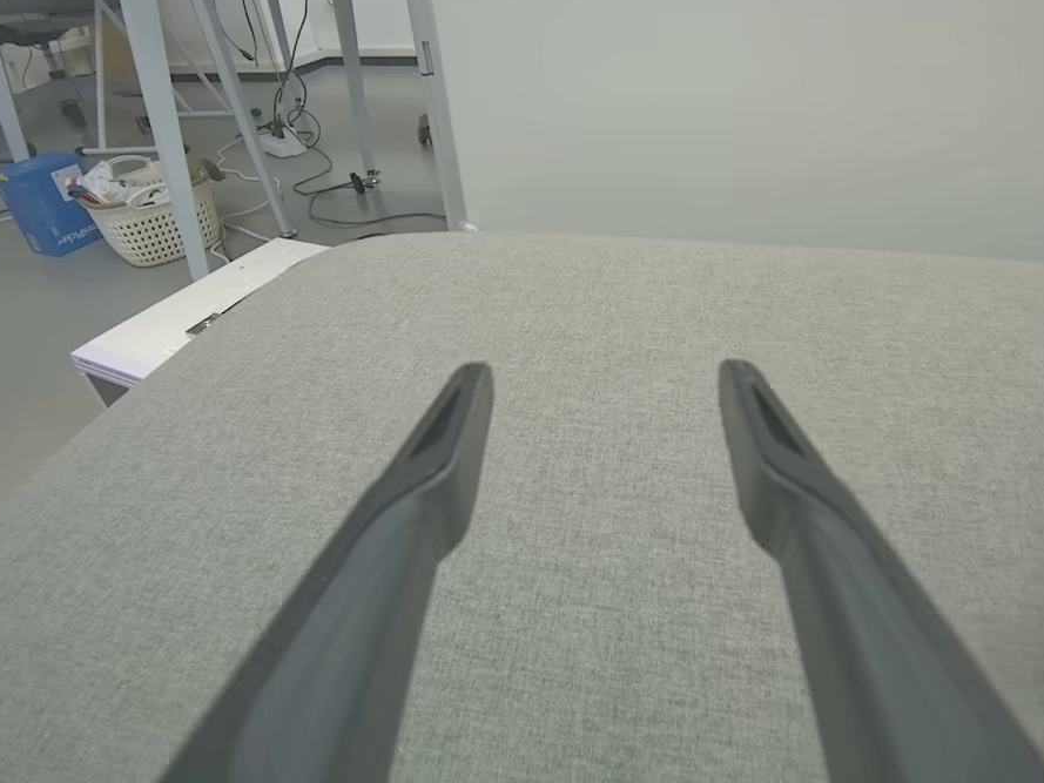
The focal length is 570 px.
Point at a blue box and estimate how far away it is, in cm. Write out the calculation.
Position in the image: (58, 227)
Opposite edges: (32, 158), (64, 253)
Size in the image = sqrt((64 - 32)**2 + (253 - 158)**2) = 100 px
True size ~ 21.4 cm
Distance from the camera = focal length * true size / size in the image = 570 * 21.4 / 100 = 122.0 cm
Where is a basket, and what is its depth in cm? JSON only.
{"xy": [141, 235], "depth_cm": 116.5}
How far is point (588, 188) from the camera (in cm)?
66.4
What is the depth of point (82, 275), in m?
1.24
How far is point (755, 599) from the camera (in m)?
0.19
